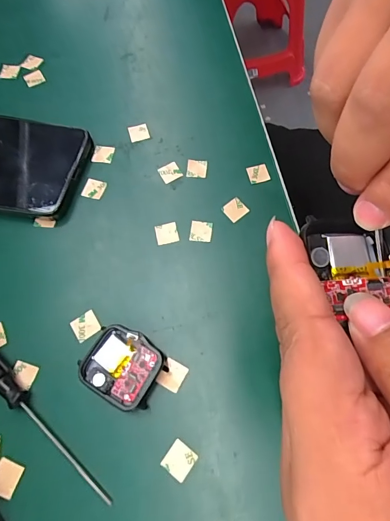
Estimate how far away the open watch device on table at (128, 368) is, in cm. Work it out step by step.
Endpoints: (82, 359), (147, 406)
Real size ~ 4.8 cm
Apparent size = sqrt((147 - 82)**2 + (406 - 359)**2) = 80 px
Focal length ~ 380 px
Depth = focal length * real size / apparent size = 380 * 4.8 / 80 = 22.8 cm
